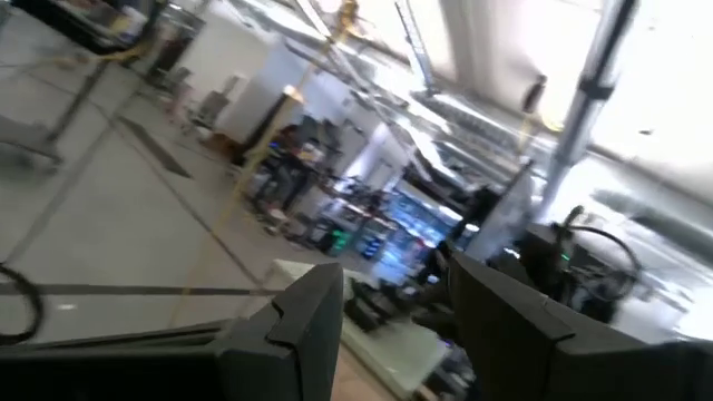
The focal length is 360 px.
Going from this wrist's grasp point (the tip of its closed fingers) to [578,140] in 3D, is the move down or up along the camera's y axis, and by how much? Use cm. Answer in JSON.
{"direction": "up", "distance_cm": 47.0}

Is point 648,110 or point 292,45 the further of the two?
point 292,45

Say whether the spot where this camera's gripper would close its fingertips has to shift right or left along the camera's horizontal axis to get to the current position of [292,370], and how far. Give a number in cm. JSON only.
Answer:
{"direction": "left", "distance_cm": 2.1}

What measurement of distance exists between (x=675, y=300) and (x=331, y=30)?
4976mm

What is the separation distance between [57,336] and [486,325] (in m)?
1.815

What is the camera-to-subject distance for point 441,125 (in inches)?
189.02

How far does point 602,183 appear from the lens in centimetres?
372.5

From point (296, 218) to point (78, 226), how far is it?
111.55 inches

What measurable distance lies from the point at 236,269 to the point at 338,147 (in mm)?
2458

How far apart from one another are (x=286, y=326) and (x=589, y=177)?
175.97 inches

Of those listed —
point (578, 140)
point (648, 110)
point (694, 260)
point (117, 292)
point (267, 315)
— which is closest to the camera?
point (267, 315)

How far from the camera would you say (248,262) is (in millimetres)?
3251

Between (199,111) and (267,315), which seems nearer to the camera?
(267,315)

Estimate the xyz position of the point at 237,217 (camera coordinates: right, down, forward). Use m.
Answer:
(-1.399, 0.153, 4.159)

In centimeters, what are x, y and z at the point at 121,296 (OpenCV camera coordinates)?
(-119.6, 46.6, 180.3)

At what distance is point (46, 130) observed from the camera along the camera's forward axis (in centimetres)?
256.3

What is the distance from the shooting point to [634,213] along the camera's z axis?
12.209 ft

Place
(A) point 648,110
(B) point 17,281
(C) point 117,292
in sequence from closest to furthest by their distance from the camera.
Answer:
(B) point 17,281 → (C) point 117,292 → (A) point 648,110

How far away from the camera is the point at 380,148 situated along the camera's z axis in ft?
16.861

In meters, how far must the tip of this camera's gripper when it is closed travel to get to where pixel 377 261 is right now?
4.848

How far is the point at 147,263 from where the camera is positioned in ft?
7.234

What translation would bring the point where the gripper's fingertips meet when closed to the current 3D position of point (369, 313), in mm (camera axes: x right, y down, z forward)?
(4, 130, 383)

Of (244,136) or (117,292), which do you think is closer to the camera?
(117,292)

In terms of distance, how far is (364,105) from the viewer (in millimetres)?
5134

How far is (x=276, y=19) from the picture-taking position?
5178 millimetres

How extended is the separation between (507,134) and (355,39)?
2.392m

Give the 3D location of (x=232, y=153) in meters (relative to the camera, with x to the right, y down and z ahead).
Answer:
(-1.875, -0.759, 5.322)
